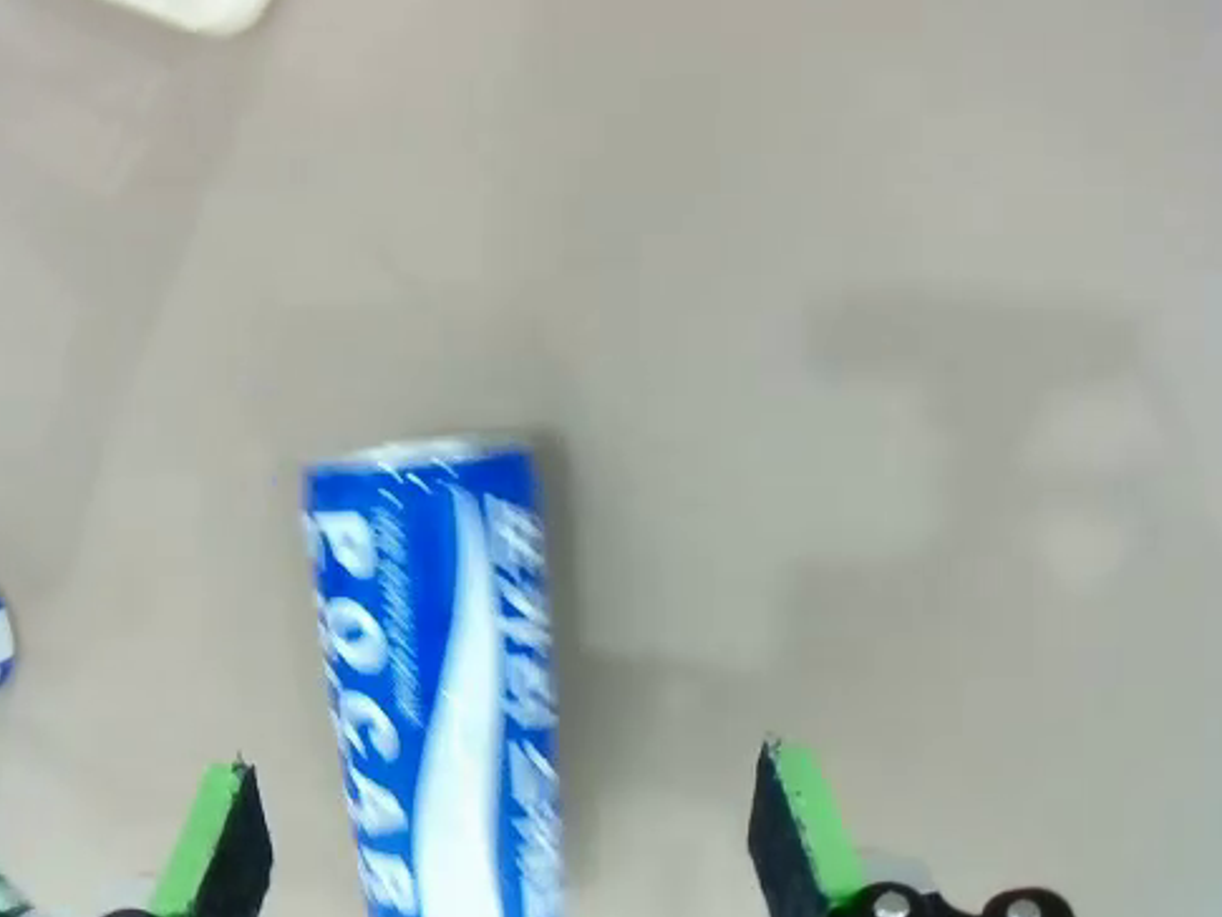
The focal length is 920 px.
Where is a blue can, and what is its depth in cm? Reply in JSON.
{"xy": [424, 537], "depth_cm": 18.9}
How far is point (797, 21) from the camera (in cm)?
18.9
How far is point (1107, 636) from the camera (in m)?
0.182
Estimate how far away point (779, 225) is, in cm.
19.9
